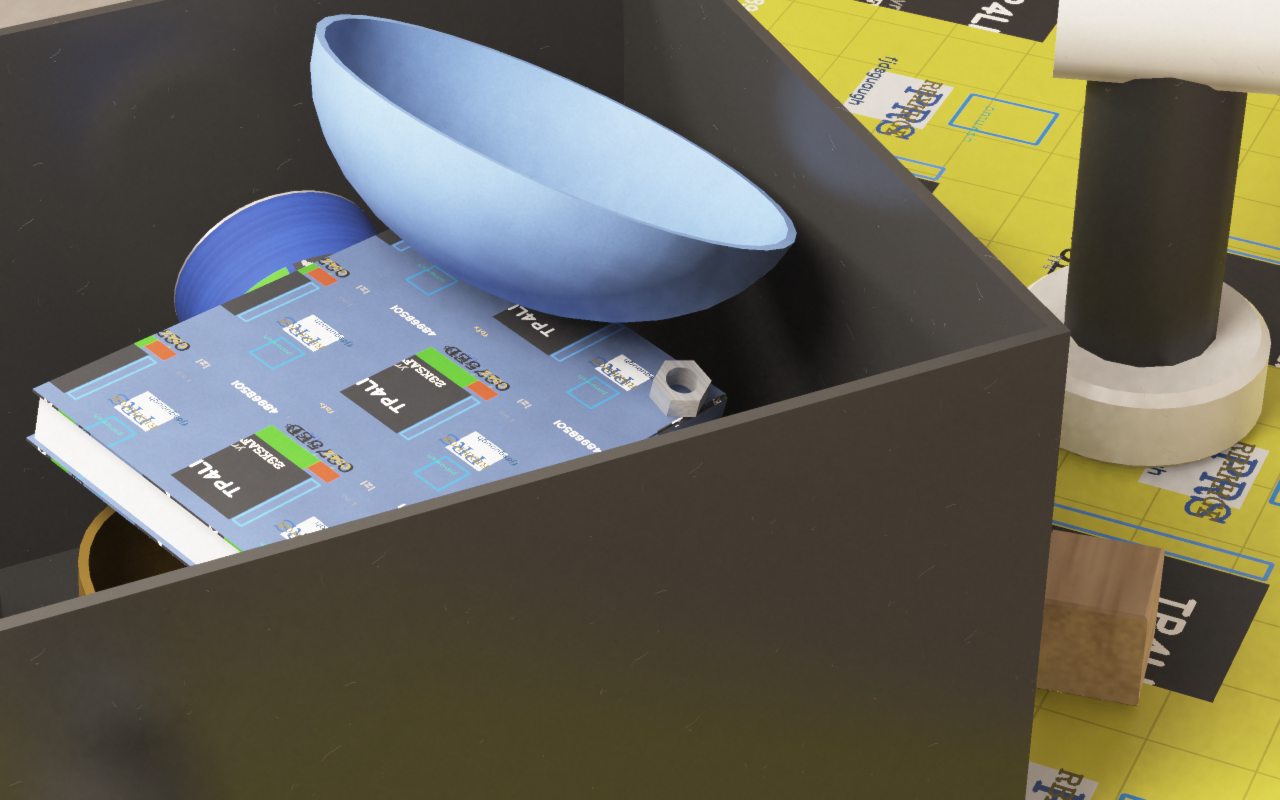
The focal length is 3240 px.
is the camera less than 48 cm away from the bowl near (552,145)
True or false? Answer: false
Tell me if the spot at (530,686) is beyond 40 cm from the camera. True or false? Answer: true
How far off is the nut near (682,377) from whoever took this picture? Measure in centimeters. Leave out the unit. Answer: 101.7
whether the book near (343,402) is farther from the viewer than the spot at (237,206)
True or false? Answer: false
Need depth of the block near (1098,616) from the camera. Measure in centimeters. Leave out the unit. Answer: 111.0
